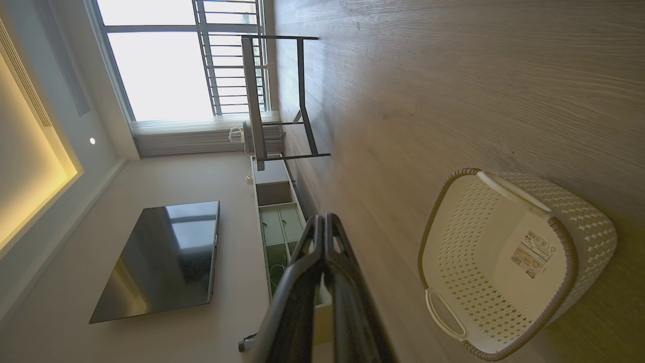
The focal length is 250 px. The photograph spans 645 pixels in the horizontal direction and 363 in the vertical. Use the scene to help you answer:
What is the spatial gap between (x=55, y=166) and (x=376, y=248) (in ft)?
10.11

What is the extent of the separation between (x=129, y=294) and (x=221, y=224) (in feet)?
2.93

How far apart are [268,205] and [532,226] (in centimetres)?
179.4

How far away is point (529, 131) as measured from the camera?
1.417 feet

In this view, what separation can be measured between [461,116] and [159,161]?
3.76 m

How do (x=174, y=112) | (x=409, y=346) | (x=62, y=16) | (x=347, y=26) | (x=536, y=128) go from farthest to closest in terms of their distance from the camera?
(x=174, y=112), (x=62, y=16), (x=347, y=26), (x=409, y=346), (x=536, y=128)

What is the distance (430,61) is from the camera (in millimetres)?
654

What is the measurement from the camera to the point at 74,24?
8.345 ft

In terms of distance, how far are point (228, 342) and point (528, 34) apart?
6.123ft

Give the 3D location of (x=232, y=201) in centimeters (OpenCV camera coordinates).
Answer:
(-96.2, 22.5, 267.6)

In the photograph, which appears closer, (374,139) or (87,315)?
(374,139)

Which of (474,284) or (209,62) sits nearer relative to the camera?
(474,284)

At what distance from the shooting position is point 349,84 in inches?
46.85

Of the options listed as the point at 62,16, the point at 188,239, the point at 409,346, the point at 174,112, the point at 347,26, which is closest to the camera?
the point at 409,346

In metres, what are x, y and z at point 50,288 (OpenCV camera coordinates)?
(-1.964, 0.780, 1.697)

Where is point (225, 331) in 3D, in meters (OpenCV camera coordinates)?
(-0.597, 0.942, 1.529)

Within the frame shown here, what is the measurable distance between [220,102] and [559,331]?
156.72 inches

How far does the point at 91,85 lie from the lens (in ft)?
9.36

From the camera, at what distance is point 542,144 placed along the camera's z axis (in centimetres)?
41.4

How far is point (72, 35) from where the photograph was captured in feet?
8.46

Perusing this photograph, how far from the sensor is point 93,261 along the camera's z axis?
75.51 inches

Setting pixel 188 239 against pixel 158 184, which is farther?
pixel 158 184

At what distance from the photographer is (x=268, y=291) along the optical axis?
1.72m
